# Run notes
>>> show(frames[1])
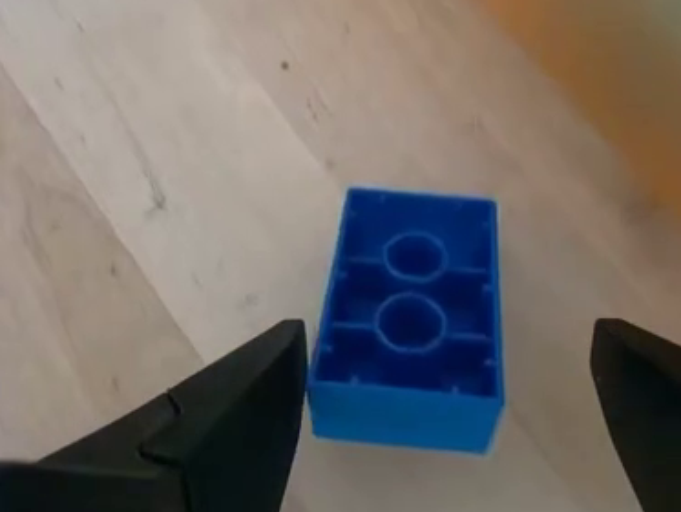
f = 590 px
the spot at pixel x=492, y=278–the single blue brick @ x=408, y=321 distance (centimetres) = 1.7
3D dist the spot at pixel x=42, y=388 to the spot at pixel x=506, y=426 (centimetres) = 10.1
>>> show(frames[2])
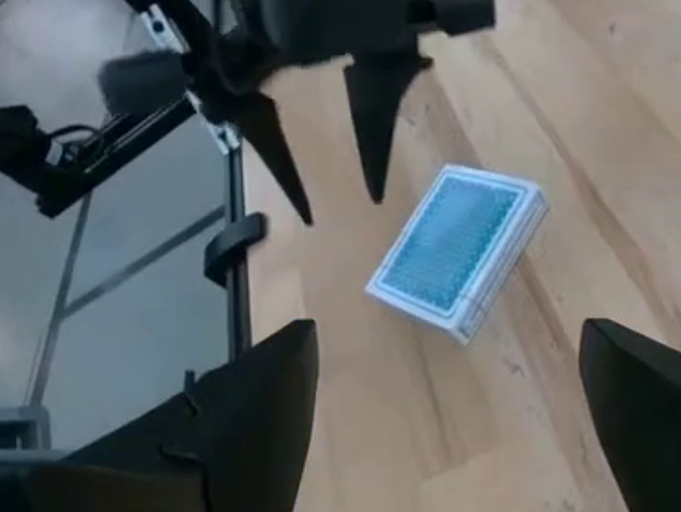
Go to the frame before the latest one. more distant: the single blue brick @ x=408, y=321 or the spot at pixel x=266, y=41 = spot at pixel x=266, y=41
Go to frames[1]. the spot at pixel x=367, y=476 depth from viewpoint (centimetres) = 12.3
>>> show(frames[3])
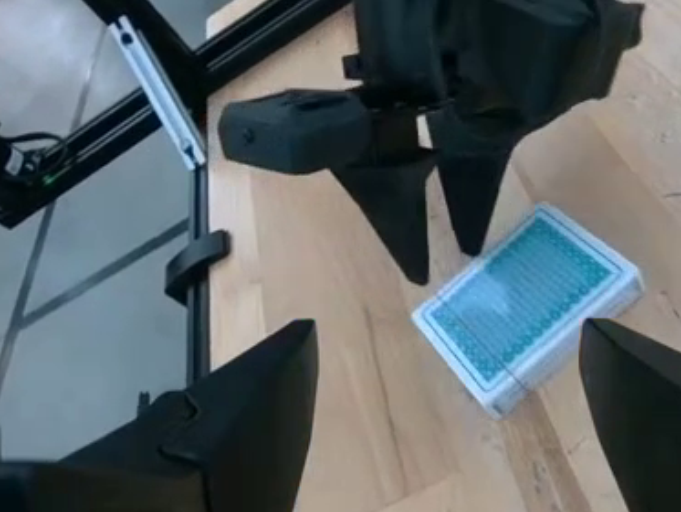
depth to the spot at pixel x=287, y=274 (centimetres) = 39.6
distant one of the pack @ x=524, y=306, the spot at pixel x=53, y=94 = spot at pixel x=53, y=94
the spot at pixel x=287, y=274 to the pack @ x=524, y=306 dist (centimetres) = 17.6
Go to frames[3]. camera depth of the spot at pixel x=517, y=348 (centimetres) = 25.8
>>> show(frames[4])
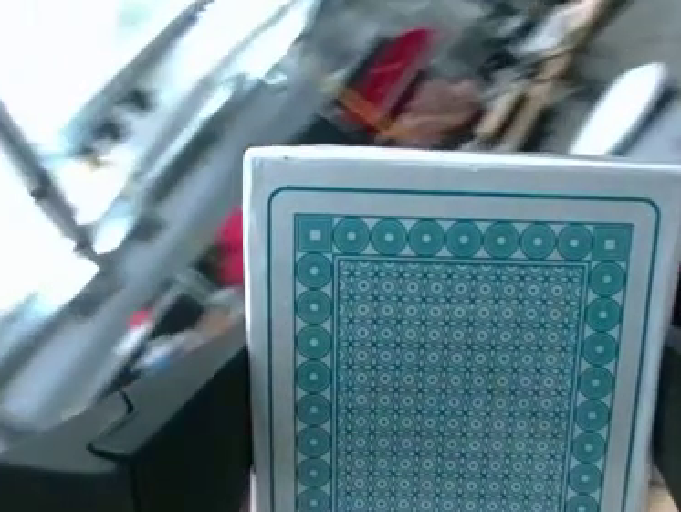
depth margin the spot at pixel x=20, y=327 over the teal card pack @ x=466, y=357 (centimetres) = 372.8
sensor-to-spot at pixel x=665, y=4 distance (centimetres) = 398.4
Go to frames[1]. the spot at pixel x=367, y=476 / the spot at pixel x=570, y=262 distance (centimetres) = 6.3
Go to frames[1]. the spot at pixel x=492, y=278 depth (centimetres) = 10.4
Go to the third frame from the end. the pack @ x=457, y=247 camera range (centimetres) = 30.7
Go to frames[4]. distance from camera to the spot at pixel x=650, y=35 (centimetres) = 387.9
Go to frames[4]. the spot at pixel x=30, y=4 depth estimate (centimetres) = 308.2
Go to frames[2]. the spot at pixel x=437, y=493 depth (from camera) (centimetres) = 26.5
